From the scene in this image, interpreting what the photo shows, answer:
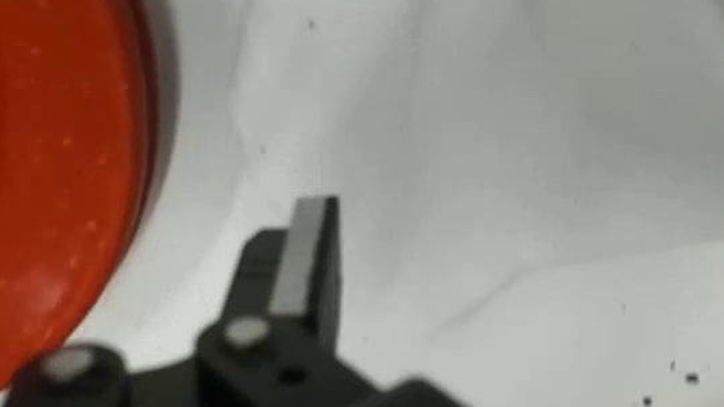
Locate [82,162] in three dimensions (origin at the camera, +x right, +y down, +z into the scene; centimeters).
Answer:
(-7.1, -1.1, 25.9)

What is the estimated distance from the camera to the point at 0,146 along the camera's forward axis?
0.265 m

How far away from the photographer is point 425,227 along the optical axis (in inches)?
11.21

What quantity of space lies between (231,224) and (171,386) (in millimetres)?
187

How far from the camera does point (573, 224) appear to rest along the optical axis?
0.906 feet

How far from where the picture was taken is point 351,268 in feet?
0.983

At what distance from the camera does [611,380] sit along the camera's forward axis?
1.126ft

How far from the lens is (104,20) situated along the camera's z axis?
23.0 centimetres

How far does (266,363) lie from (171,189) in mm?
189

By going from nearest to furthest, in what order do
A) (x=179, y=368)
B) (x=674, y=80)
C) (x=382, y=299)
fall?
(x=179, y=368), (x=674, y=80), (x=382, y=299)

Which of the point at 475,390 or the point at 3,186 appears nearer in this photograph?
the point at 3,186

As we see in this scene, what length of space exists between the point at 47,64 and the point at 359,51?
0.077 m

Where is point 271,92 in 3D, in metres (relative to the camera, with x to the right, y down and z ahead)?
(-0.025, -0.031, 0.271)

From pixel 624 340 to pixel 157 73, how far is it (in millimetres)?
179

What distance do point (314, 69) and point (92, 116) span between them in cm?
5.8

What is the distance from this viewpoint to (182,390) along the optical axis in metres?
0.115

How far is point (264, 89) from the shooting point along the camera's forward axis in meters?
0.271

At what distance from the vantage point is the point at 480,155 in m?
0.267

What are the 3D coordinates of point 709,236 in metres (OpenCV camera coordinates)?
(0.099, 0.009, 0.279)

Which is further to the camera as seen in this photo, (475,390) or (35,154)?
(475,390)

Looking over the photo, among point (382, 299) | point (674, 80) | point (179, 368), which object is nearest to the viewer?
point (179, 368)

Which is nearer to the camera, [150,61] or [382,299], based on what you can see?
[150,61]

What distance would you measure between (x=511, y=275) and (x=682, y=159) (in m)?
0.067
